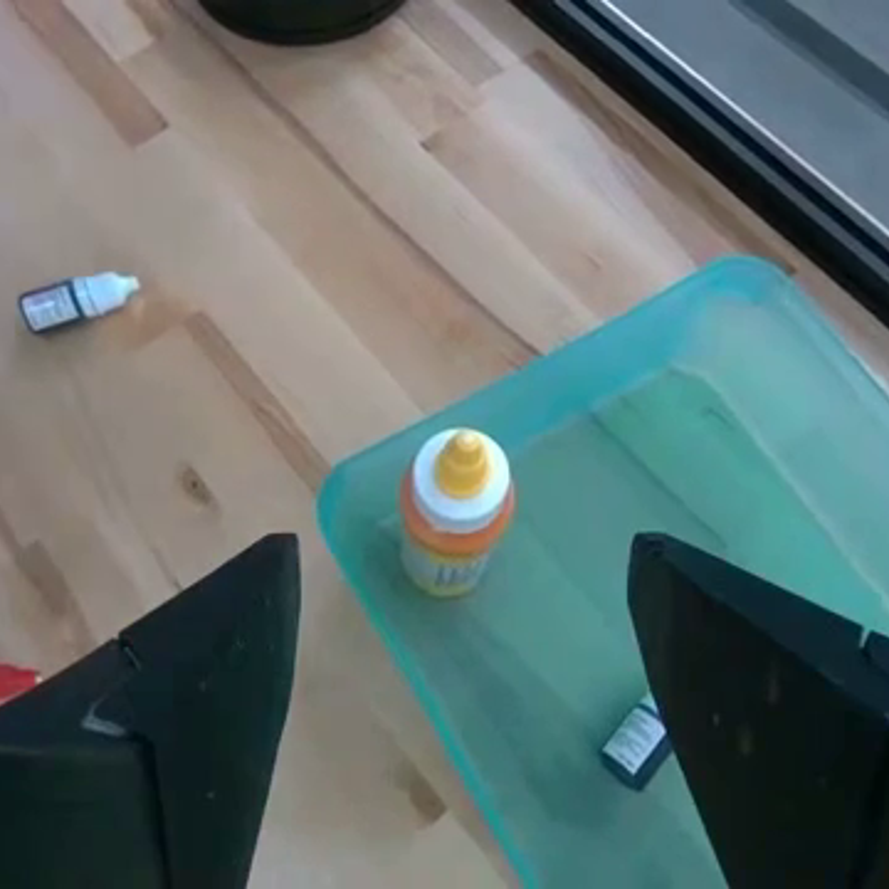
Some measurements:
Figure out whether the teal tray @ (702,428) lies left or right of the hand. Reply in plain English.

Right, that's it.

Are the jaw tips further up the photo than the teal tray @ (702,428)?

No.

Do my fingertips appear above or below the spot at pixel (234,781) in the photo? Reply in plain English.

In the photo, the fingertips are above the spot at pixel (234,781).

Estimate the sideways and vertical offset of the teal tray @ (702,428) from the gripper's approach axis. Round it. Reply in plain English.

It's 11 cm to the right and 6 cm down.

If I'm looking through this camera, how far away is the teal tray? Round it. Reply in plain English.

The teal tray sits about 34 cm away.

